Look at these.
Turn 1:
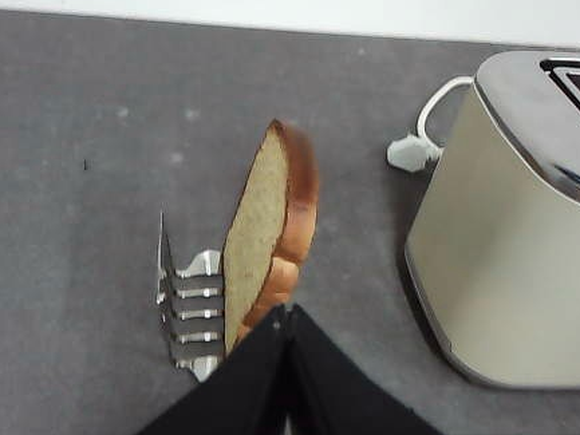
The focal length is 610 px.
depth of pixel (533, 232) 32.3 centimetres
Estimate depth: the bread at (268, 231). 34.3 centimetres
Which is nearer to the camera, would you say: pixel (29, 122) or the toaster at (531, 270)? the toaster at (531, 270)
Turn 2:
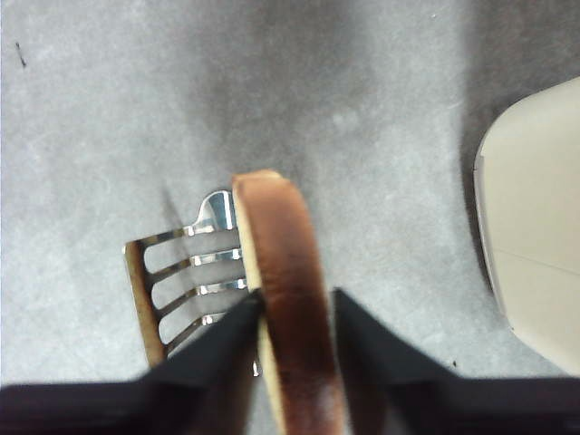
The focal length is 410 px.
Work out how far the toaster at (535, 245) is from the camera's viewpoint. 19.1 centimetres
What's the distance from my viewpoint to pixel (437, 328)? 26.1 centimetres
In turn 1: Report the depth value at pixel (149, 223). 47.7 centimetres
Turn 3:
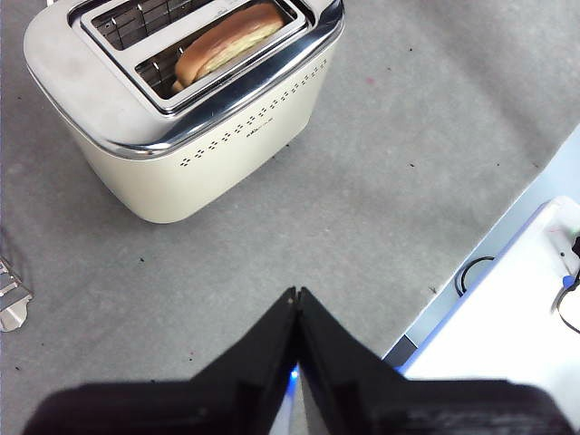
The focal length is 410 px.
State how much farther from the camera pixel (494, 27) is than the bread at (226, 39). 32.5 centimetres
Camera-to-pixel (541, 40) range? 65.2 centimetres
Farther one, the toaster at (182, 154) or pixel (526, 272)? pixel (526, 272)
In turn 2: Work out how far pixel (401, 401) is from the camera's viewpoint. 6.9 centimetres
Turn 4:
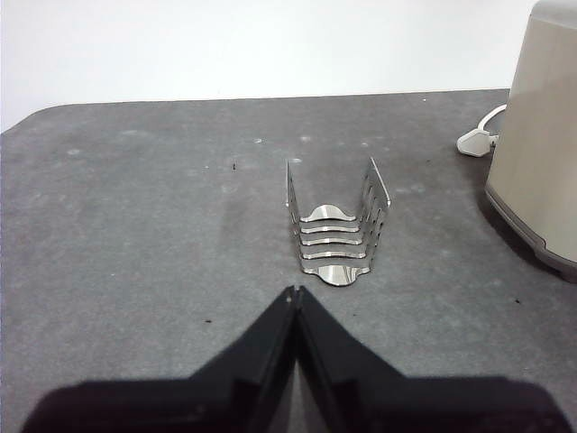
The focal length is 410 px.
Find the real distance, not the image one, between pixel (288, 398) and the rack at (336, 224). 27.3 centimetres
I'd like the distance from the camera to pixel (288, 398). 11.1 centimetres
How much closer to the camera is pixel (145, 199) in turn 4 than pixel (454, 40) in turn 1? 37.5 centimetres
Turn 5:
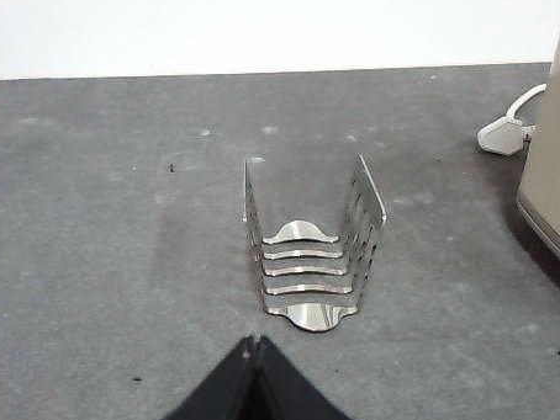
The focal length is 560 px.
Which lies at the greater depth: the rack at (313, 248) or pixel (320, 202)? pixel (320, 202)
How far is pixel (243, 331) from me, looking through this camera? 30.5 centimetres
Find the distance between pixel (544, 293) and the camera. 33.9 centimetres
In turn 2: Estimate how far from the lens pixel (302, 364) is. 10.7 centimetres
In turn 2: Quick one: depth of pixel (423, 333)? 26.1 centimetres
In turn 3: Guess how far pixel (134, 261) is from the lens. 43.6 centimetres
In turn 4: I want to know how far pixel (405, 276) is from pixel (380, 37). 49.8 centimetres
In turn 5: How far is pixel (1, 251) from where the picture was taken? 37.0 centimetres
